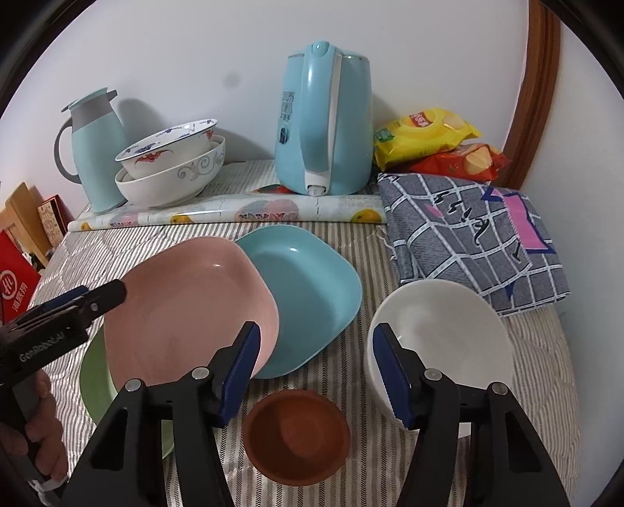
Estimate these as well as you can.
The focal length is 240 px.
The estimated depth of the white bowl near x=445, y=335 from the camera is 18.3 centimeters.
The spot at pixel x=220, y=92 appears at a camera distance of 32.3 centimeters.
The blue electric kettle near x=323, y=116 is at a depth of 19.6 centimeters.
The z-distance from the camera to the pink plate near x=187, y=304 is 18.5 centimeters.
The estimated distance from the rolled patterned sheet near x=233, y=212 to the blue electric kettle near x=323, y=116 is 16.1 centimeters.
Relative to the camera, the folded checked cloth near x=468, y=233 sits at a depth of 24.1 centimeters.
Measured from the camera, the closer of the small brown bowl near x=296, y=436 and the blue plate near x=312, y=296 is the small brown bowl.
